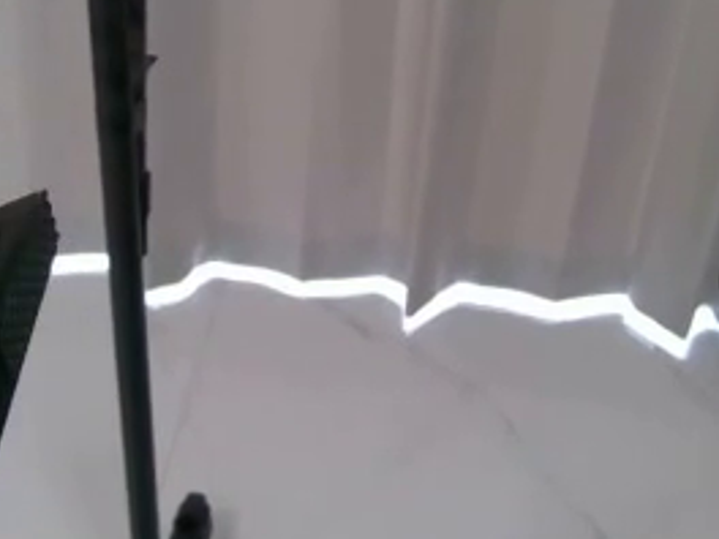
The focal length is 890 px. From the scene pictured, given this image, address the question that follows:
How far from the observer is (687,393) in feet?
4.200

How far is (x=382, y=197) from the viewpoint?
1.356 m

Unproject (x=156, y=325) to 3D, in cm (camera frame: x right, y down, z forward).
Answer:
(-29.8, 8.3, 129.6)

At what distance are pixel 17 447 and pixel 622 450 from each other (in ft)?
2.477

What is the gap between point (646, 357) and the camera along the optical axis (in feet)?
4.411

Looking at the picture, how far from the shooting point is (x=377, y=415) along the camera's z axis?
3.836 feet

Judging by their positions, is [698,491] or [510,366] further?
[510,366]

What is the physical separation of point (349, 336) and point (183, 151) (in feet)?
1.220

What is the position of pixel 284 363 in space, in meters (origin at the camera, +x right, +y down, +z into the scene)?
(-0.105, 0.133, 1.247)

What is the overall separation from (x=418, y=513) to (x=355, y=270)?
48.0 centimetres

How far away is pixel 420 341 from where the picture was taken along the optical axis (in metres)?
1.326

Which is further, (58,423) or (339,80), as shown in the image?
(339,80)

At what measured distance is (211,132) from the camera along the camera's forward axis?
1.320 metres

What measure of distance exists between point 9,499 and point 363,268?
2.111ft

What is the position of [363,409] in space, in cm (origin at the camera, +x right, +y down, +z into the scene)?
(0.6, 18.6, 117.8)

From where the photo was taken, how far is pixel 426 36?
122.6 cm

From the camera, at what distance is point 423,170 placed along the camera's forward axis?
1303mm

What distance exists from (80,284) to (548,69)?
30.46 inches

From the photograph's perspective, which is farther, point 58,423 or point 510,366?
point 510,366

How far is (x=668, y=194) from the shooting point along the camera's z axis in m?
1.330

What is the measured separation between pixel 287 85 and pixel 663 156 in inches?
22.01
